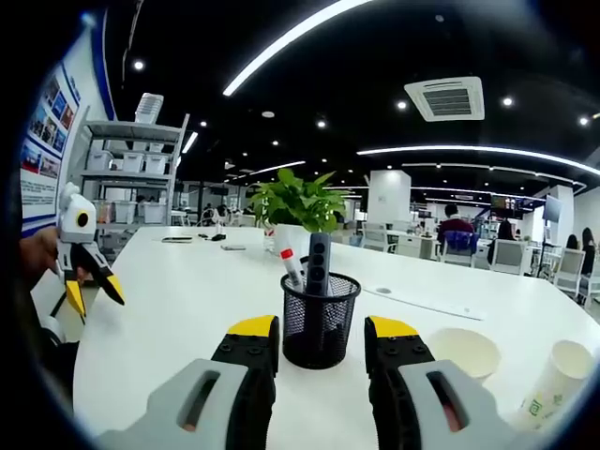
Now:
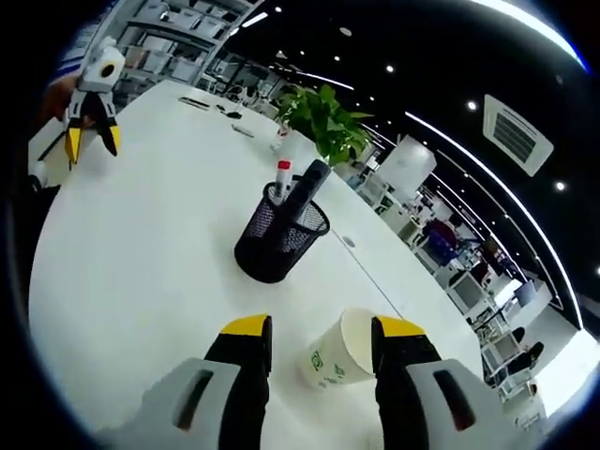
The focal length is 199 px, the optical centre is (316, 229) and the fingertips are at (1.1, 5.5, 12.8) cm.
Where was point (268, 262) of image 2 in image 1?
[322, 348]
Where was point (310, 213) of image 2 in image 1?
[335, 284]
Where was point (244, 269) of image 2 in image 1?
[301, 365]
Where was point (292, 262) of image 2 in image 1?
[344, 336]
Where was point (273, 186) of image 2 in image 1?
[287, 278]
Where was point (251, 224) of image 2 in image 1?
[288, 322]
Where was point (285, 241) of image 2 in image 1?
[327, 319]
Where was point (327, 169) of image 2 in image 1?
[326, 237]
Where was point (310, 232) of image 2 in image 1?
[345, 298]
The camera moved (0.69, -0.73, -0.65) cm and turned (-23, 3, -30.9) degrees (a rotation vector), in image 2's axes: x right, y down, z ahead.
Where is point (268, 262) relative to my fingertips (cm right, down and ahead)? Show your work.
In image 1: (322, 348)
Lens distortion: too large to triangulate
Depth ~ 22.4 cm
Right of the camera ~ -5.6 cm
Down from the camera ~ 3.9 cm
Offset = (right, down, depth) - fingertips = (-5.6, 3.9, 22.4) - (1.1, 5.5, 12.8) = (-6.7, -1.6, 9.6) cm
Between the fingers? no
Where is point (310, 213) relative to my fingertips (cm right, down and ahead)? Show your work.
In image 1: (335, 284)
Lens distortion: small
Corrected for the turn = (335, 284) rotated by (23, -3, 30.9) degrees = (315, 205)
Shift in y = 205 - 213 = -8 px, too small to triangulate
Depth ~ 26.6 cm
Right of the camera = (x - centre x) * depth / focal length = (310 - 316) * 26.6 / 199 = -0.8 cm
Down from the camera = (y - centre y) * depth / focal length = (213 - 229) * 26.6 / 199 = -2.1 cm
Offset = (right, down, depth) - fingertips = (-0.8, -2.1, 26.6) - (1.1, 5.5, 12.8) = (-1.9, -7.6, 13.8) cm
Between the fingers? no
